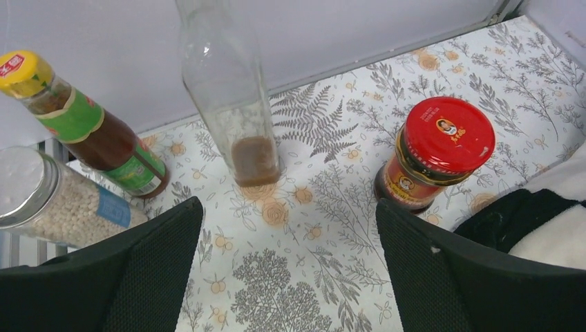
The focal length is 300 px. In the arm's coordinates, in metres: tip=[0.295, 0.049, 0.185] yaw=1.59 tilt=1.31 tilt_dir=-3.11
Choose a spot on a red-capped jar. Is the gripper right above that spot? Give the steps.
Red-capped jar: pixel (444, 146)
Where the gripper would land: (301, 259)
Offset right in the picture: about 0.110 m
Offset up in the picture: about 0.060 m
Picture right, in the arm's axes = (cos(yaw), sin(yaw)) = (cos(1.59), sin(1.59)) = (-0.019, 1.000)
Picture up, in the arm's axes = (-sin(yaw), cos(yaw)) = (-1.000, -0.019)
Move = offset right * picture right + offset up * picture up = 0.110 * (-0.019, 1.000) + 0.060 * (-1.000, -0.019) = (-0.062, 0.109) m
Goal = tip + move = (0.295, 0.049) + (-0.062, 0.109) = (0.233, 0.158) m
Distance to move = sqrt((-0.062)^2 + 0.109^2) = 0.125 m
Lined up (within 0.02 m)? 0.125 >= 0.02, so no
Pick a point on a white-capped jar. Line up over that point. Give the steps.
White-capped jar: pixel (59, 210)
Where the gripper would land: (301, 259)
Offset right in the picture: about -0.179 m
Offset up in the picture: about 0.019 m
Picture right, in the arm's axes = (cos(yaw), sin(yaw)) = (cos(1.59), sin(1.59)) = (-0.019, 1.000)
Picture up, in the arm's axes = (-sin(yaw), cos(yaw)) = (-1.000, -0.019)
Move = offset right * picture right + offset up * picture up = -0.179 * (-0.019, 1.000) + 0.019 * (-1.000, -0.019) = (-0.016, -0.179) m
Goal = tip + move = (0.295, 0.049) + (-0.016, -0.179) = (0.279, -0.130) m
Distance to move = sqrt((-0.016)^2 + (-0.179)^2) = 0.180 m
Already lined up (within 0.02 m)? 0.180 >= 0.02, so no
